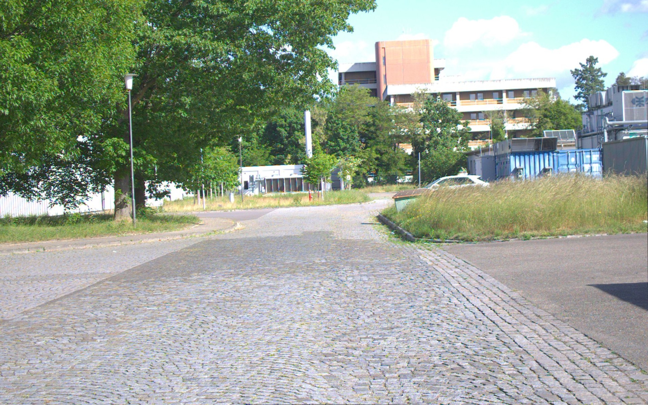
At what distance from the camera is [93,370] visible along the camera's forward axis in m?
9.78

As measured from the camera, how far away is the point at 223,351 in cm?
1069

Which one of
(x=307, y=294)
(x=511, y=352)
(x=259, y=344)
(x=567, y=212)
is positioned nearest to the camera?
(x=511, y=352)

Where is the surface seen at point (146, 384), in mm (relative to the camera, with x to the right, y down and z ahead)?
(-1361, 1439, 8996)

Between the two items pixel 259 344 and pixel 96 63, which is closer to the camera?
pixel 259 344

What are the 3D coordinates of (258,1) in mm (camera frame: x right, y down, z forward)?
(-2312, -7113, 41952)

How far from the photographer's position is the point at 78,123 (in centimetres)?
3175

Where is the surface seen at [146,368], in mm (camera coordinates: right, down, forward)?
(-1493, 1434, 9846)

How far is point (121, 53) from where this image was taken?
34.1 m

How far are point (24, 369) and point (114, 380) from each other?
1255 millimetres

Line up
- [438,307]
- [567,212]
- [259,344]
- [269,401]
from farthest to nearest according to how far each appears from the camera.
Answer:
[567,212] → [438,307] → [259,344] → [269,401]

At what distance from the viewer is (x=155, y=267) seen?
72.3 feet

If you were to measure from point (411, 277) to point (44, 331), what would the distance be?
7315 millimetres

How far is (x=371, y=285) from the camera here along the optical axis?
17086 mm

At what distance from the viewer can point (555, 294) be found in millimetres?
14792

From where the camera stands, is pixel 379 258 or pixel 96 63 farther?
pixel 96 63

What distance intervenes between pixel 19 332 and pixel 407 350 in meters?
4.49

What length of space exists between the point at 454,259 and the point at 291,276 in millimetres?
4585

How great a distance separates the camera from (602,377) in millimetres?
8847

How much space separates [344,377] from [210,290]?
784 cm

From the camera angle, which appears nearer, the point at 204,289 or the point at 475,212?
the point at 204,289

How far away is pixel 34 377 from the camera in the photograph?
950 centimetres

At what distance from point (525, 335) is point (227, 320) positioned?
137 inches
